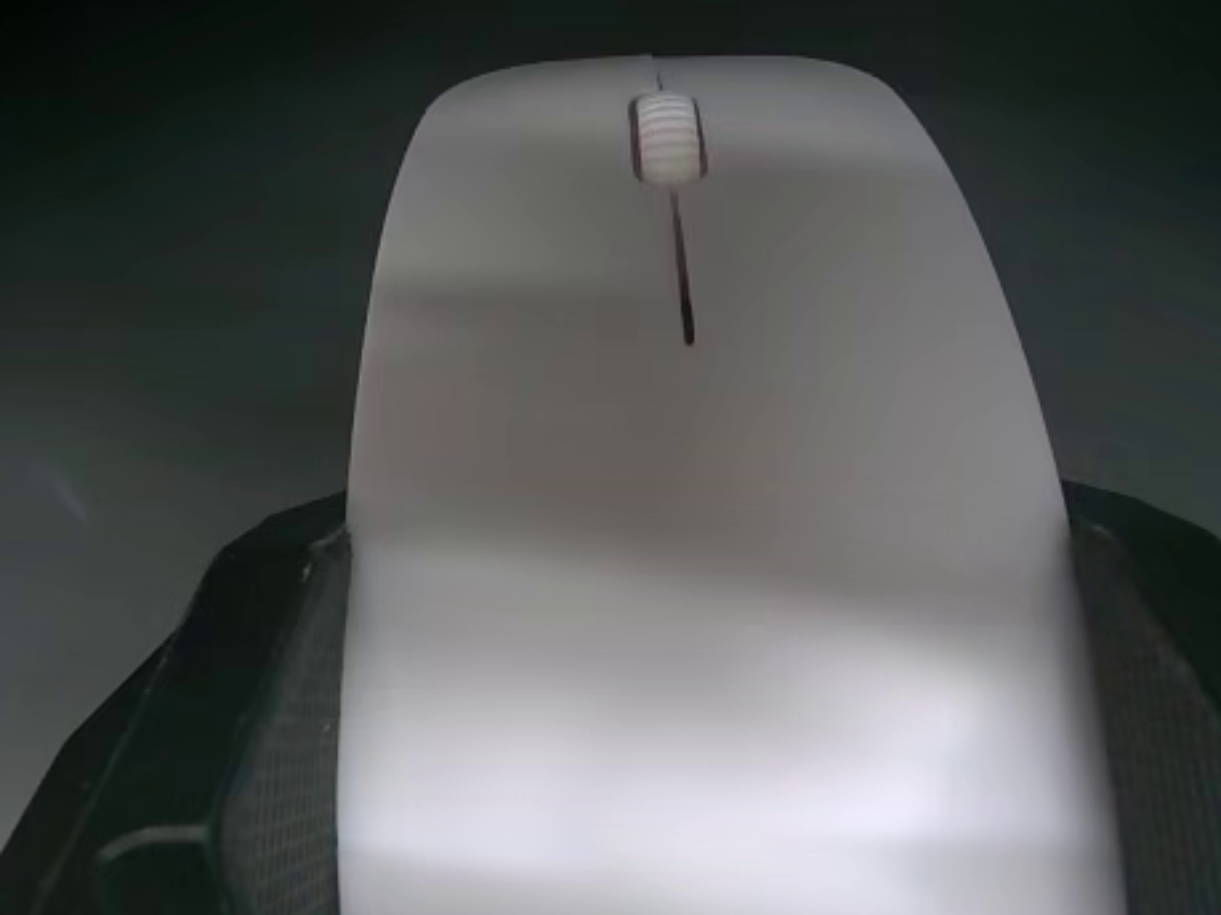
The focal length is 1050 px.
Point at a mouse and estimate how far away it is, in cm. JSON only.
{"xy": [722, 756], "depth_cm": 7.1}
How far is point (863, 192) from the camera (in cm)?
9.8
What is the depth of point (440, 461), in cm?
8.1
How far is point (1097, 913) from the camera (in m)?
0.068
